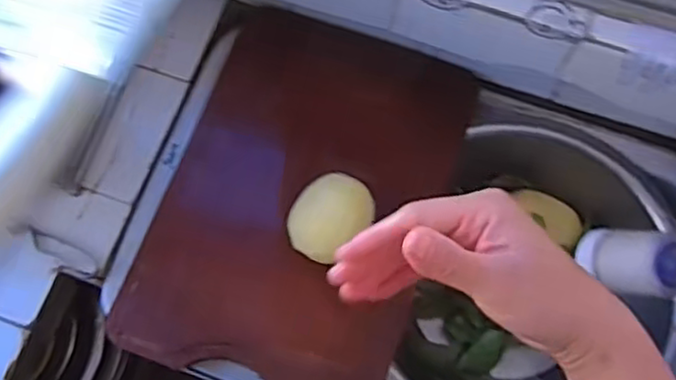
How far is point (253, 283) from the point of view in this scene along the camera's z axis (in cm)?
66.8

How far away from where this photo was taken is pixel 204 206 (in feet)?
2.252

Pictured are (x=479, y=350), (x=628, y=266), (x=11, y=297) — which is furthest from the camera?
(x=479, y=350)

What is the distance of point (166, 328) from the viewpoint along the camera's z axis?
646mm

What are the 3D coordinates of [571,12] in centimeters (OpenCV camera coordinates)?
(18.2, -13.9, 55.5)

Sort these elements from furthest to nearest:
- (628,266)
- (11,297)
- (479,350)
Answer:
(479,350) > (11,297) > (628,266)

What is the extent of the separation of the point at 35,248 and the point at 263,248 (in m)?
0.227

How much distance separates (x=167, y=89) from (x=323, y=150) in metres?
0.184

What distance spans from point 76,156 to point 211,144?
0.136 meters

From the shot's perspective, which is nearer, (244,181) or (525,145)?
(244,181)

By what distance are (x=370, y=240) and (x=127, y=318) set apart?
0.370 meters

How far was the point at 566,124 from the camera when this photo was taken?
2.501ft

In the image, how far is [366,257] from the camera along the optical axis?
1.195 ft

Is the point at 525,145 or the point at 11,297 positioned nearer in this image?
the point at 11,297

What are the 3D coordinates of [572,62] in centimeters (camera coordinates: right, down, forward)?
(19.7, -10.7, 60.0)

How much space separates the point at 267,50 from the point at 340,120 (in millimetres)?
107

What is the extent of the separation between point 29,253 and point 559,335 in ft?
1.713

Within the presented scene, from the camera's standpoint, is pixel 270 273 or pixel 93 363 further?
pixel 93 363

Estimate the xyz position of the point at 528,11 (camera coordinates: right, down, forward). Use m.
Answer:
(0.149, -0.140, 0.556)

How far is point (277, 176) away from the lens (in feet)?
2.311

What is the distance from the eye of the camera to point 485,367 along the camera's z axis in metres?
0.716

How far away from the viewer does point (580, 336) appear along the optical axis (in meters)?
0.346

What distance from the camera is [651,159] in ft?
2.458
